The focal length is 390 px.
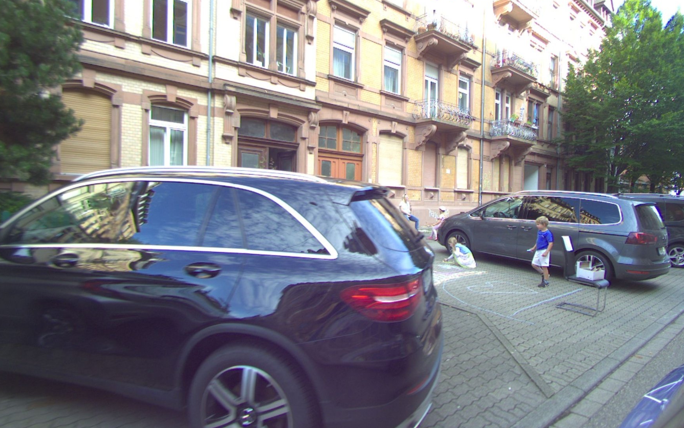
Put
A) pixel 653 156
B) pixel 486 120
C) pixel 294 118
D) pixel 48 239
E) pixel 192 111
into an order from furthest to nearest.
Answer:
pixel 653 156
pixel 486 120
pixel 294 118
pixel 192 111
pixel 48 239

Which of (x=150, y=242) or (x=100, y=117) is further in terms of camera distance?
(x=100, y=117)

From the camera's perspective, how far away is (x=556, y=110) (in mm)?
27262

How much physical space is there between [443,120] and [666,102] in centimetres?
1211

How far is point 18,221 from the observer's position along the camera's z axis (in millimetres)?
2700

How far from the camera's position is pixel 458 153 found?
64.2 feet

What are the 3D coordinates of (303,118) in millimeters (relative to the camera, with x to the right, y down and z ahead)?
(-1339, -3190, 13474)

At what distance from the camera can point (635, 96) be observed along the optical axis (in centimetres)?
1970

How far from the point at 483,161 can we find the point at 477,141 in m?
1.09

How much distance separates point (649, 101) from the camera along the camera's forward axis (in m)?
23.1

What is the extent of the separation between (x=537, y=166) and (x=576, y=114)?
6215 millimetres

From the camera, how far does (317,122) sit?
44.6ft

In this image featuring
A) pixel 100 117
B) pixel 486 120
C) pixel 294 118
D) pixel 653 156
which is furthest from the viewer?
pixel 653 156

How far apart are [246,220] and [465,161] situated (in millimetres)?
19648

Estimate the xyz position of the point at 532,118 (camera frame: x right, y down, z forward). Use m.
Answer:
(12.44, -5.96, 25.19)

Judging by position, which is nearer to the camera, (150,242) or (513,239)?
(150,242)

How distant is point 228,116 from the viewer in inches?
460

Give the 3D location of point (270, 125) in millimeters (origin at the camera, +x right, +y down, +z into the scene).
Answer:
(-2405, -2882, 13084)

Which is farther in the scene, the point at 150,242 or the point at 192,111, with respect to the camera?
the point at 192,111

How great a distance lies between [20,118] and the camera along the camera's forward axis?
676 centimetres

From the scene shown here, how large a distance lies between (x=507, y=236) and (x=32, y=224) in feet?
26.7

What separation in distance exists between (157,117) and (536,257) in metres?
10.3

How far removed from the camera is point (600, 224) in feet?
23.6
